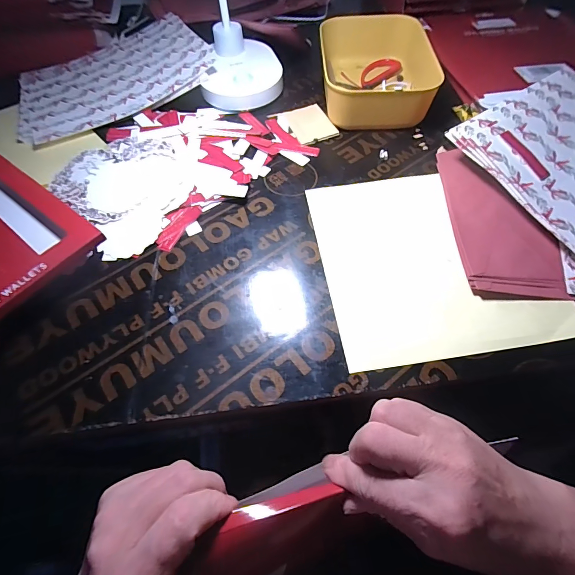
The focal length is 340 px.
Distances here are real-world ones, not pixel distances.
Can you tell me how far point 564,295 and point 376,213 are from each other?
7.41 inches

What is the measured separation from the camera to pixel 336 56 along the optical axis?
20.39 inches

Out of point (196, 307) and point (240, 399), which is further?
point (196, 307)

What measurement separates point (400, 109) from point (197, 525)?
44.7cm

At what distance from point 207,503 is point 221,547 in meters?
0.025

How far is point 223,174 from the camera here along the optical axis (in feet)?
1.308

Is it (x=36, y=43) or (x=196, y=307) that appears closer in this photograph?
(x=196, y=307)

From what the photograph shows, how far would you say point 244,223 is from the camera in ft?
1.210

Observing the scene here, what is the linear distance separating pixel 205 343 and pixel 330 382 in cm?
11.2

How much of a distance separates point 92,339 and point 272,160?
279 mm

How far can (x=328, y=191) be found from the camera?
15.38 inches

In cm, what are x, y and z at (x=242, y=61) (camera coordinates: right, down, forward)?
(-6.5, -32.9, 49.9)

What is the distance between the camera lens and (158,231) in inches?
14.25

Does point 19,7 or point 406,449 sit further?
point 19,7

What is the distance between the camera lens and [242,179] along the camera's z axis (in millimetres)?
388

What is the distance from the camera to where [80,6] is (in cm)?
53.5

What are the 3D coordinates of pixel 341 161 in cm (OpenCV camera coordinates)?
(6.6, -15.4, 41.9)

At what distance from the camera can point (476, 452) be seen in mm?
198

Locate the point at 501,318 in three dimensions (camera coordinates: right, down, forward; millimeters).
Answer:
(190, 27, 304)

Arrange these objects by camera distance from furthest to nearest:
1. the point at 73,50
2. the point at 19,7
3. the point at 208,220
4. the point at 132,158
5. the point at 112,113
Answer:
1. the point at 73,50
2. the point at 19,7
3. the point at 112,113
4. the point at 132,158
5. the point at 208,220

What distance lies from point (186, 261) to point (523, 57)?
532mm

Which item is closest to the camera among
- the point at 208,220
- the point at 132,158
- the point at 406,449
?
the point at 406,449

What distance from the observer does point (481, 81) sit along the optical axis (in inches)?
18.20
